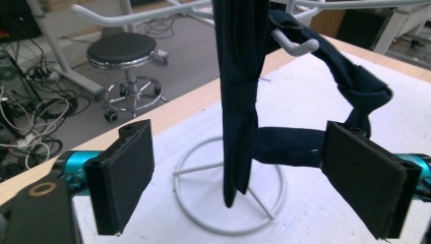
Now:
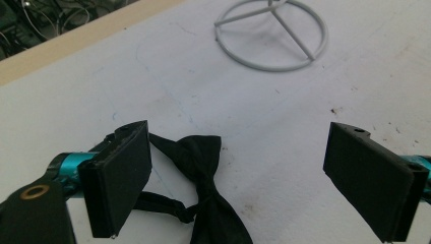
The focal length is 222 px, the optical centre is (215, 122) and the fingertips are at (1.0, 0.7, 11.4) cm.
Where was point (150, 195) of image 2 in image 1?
out of view
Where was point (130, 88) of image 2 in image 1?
out of view
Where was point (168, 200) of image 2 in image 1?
out of view
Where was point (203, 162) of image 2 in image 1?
out of view
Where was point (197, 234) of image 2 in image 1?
out of view
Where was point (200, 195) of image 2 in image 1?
out of view
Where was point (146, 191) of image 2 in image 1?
out of view
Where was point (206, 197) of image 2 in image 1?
out of view
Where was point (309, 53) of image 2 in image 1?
[267, 211]
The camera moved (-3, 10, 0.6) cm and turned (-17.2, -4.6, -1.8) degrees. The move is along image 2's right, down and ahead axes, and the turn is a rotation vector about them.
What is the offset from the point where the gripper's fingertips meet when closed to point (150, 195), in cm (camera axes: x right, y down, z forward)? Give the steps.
Match in image 1: out of view, so can't triangulate
Estimated depth ≈ 17.0 cm
Right of the camera = (x − centre x) × depth / focal length = (150 − 215) × 17.0 / 222 = -5.0 cm
Down from the camera = (y − centre y) × depth / focal length = (195 − 122) × 17.0 / 222 = 5.6 cm
From the fingertips = (right, down, depth) − fingertips = (-5.0, 5.6, 17.0) − (1.0, 0.7, 11.4) = (-6.0, 4.9, 5.6) cm
Would closing now pinch that exact spot? no
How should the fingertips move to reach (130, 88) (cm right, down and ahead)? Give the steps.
Match in image 1: out of view, so can't triangulate
Estimated depth ≈ 23.6 cm
Right of the camera = (x − centre x) × depth / focal length = (130 − 215) × 23.6 / 222 = -9.0 cm
Down from the camera = (y − centre y) × depth / focal length = (88 − 122) × 23.6 / 222 = -3.6 cm
From the fingertips = (right, down, depth) − fingertips = (-9.0, -3.6, 23.6) − (1.0, 0.7, 11.4) = (-10.0, -4.3, 12.2) cm
Would closing now pinch that exact spot? no
